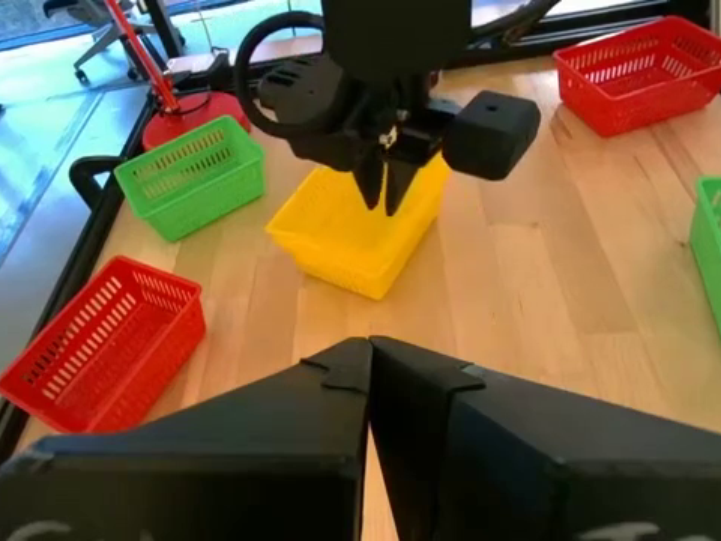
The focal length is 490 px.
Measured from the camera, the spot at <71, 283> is 0.51 m away.
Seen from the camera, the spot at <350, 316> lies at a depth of 0.45 m.
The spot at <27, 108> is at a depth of 2.96 m.
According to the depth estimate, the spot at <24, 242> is 2.10 m from the camera.
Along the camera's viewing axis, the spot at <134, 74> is 3.00 m out.
